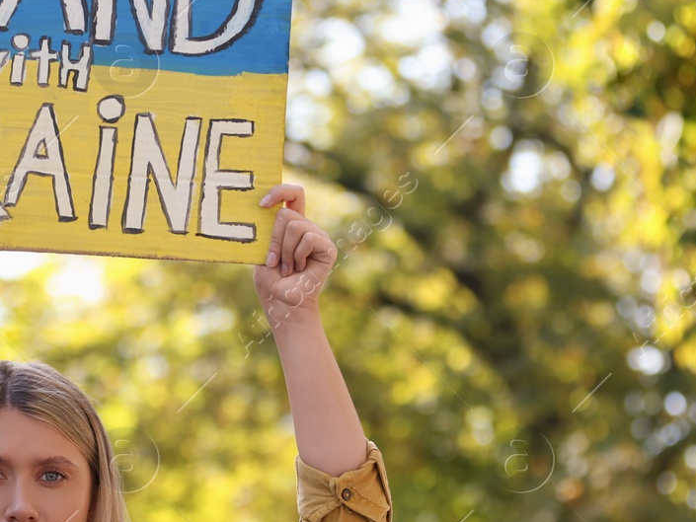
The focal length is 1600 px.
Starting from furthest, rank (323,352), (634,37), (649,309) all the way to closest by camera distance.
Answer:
(649,309), (634,37), (323,352)

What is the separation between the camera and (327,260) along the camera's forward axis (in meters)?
2.29

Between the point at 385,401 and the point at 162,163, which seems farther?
the point at 385,401

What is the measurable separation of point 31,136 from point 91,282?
8198mm

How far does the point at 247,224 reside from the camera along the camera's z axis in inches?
92.7

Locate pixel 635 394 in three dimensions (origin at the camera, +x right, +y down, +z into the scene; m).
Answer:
(1.51, 0.70, 8.48)

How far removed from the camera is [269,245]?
234 centimetres

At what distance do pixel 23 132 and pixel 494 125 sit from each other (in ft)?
23.6

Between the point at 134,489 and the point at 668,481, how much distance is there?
333cm

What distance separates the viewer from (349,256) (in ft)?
32.5

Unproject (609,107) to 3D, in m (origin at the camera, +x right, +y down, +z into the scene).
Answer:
(1.05, -0.62, 6.45)

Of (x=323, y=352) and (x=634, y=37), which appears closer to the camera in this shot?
(x=323, y=352)

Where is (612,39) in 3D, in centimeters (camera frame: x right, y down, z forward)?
(99, -83, 601)

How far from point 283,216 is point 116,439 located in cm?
743

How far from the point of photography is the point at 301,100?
10.1 meters

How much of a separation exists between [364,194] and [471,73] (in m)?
0.98

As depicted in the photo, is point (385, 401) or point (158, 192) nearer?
point (158, 192)

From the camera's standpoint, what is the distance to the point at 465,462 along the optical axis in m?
9.36

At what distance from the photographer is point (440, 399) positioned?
9461mm

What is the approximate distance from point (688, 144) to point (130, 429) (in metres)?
4.70

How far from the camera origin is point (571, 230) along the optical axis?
9.67m

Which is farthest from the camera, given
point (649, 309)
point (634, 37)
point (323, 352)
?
point (649, 309)

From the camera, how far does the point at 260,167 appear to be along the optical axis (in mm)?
2391
